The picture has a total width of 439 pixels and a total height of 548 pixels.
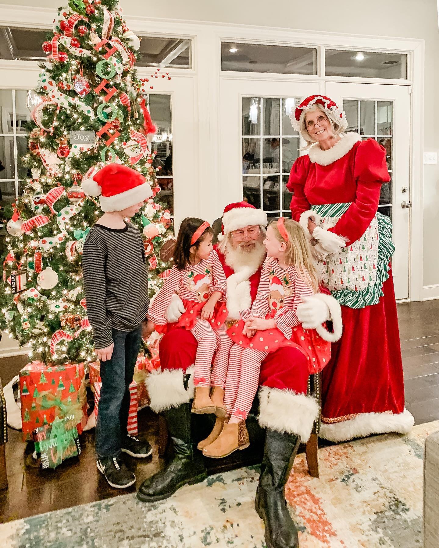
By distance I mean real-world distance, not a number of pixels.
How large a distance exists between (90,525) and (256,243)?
4.46ft

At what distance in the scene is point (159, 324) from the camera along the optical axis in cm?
212

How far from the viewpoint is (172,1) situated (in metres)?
3.75

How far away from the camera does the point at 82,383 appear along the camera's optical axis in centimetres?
231

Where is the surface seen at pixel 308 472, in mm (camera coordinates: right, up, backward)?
(383, -857, -2027)

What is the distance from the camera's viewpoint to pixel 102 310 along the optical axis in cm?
181

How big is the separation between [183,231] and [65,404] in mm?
995

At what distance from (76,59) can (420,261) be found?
3879mm

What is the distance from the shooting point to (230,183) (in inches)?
166

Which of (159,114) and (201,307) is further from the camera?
(159,114)

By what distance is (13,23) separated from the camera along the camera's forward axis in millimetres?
3400

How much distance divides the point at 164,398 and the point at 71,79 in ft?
5.74

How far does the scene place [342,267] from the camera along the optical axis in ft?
7.29

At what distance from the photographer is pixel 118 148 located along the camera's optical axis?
2.61 metres

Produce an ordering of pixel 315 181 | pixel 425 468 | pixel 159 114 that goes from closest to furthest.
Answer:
pixel 425 468
pixel 315 181
pixel 159 114

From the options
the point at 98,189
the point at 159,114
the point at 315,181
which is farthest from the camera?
the point at 159,114

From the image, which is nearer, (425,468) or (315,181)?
(425,468)

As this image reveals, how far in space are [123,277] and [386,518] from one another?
1341mm

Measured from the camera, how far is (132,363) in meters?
2.10

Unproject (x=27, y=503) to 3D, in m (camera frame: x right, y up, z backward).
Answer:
(-0.76, -0.91, -1.86)

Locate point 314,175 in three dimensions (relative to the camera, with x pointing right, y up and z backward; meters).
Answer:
(0.47, 0.49, -2.32)

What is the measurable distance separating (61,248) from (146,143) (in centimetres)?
77
